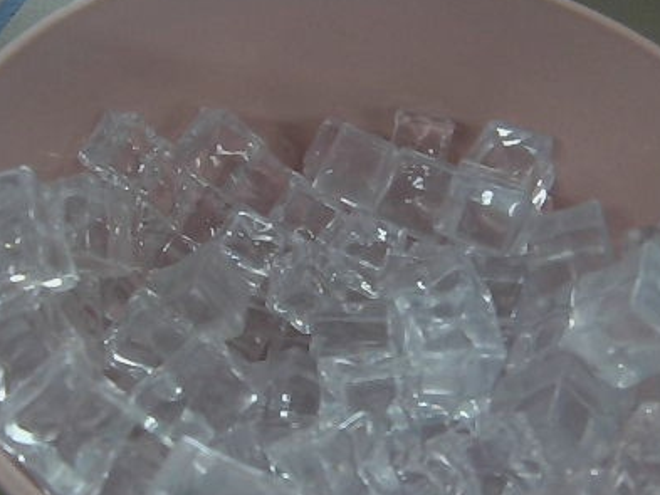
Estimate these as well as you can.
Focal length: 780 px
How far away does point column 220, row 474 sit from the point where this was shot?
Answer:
13.4 centimeters or so.
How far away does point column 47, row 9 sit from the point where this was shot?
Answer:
37.4 centimeters or so.
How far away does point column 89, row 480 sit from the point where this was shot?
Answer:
13.5 centimeters or so.
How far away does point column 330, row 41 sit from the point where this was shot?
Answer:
24.7 centimeters or so.
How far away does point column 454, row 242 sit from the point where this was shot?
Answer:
23.0 centimeters or so.
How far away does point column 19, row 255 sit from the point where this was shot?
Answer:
16.0 centimeters or so.
